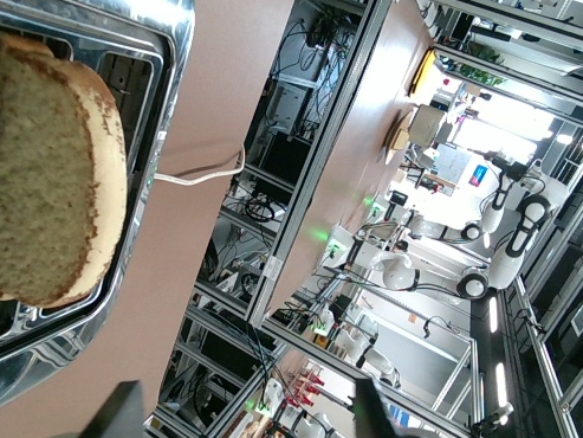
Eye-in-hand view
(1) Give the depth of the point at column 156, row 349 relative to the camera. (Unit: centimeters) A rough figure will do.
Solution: 86 cm
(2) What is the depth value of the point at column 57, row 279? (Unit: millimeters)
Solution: 179 mm
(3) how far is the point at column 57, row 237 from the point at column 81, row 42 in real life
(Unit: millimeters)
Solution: 77 mm
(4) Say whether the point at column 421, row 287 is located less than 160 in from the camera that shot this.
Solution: yes
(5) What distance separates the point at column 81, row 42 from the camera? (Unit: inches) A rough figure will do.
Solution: 7 in
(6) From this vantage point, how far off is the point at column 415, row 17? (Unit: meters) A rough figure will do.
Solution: 1.63 m
